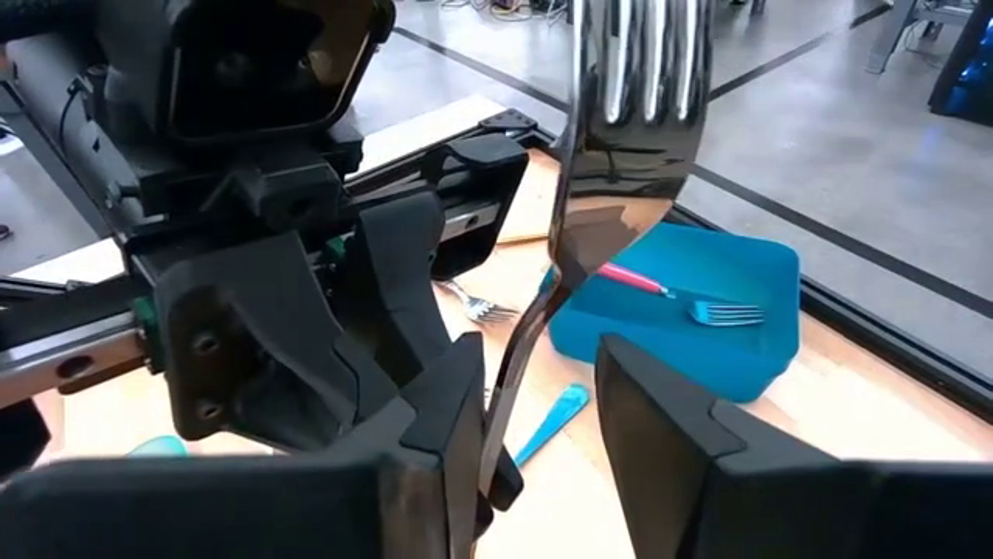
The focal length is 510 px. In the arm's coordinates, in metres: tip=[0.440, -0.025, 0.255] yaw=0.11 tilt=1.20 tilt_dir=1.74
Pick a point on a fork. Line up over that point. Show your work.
Fork: at (481, 309)
Where the gripper would land: below the picture
Error right in the picture ≈ -0.057 m
Error up in the picture ≈ 0.257 m
Picture right, in the arm's axes = (cos(yaw), sin(yaw)) = (cos(0.11), sin(0.11)) = (0.994, 0.110)
Picture up, in the arm's axes = (-sin(yaw), cos(yaw)) = (-0.110, 0.994)
Move = error right × picture right + error up × picture up = -0.057 × (0.994, 0.110) + 0.257 × (-0.110, 0.994) = (-0.085, 0.249) m
Goal = tip + move = (0.440, -0.025) + (-0.085, 0.249) = (0.355, 0.224) m
Distance to move = √((-0.085)² + 0.249²) = 0.263 m
Lined up to begin with (within 0.02 m)? 0.263 ≥ 0.02, so no
